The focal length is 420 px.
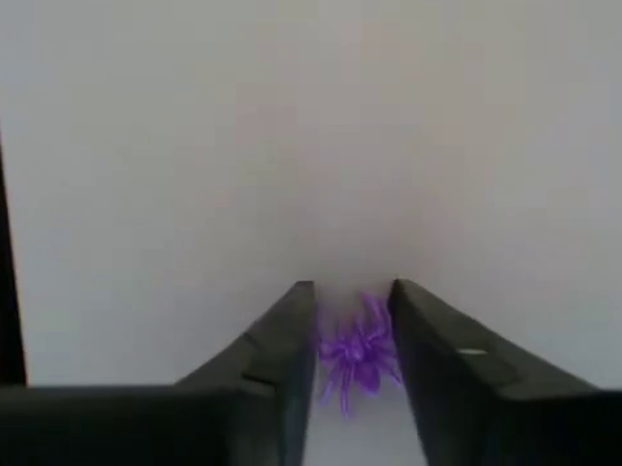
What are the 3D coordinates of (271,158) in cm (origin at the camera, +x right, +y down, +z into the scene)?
(-0.9, -1.8, 10.1)

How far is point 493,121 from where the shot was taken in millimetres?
97

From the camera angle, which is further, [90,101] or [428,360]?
[90,101]

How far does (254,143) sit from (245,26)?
2.8 cm

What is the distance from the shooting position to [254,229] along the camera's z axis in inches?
3.99

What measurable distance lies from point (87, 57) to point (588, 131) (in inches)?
4.78

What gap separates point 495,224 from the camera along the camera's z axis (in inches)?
3.81

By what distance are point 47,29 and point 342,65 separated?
74mm

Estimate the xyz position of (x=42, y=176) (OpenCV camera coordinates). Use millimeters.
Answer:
(-68, -14, 106)

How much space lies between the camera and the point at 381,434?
101 mm

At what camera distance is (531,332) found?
9.7cm

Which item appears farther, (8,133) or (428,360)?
(8,133)

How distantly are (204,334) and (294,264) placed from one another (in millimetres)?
28

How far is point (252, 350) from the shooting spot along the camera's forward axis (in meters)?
0.067

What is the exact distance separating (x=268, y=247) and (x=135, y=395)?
0.067 m

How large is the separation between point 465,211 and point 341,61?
1.81 inches

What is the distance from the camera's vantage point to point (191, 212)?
103mm

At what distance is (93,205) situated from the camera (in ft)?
0.343

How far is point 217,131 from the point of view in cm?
10.2

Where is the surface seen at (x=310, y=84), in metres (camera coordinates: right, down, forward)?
(0.000, -0.035, 0.100)
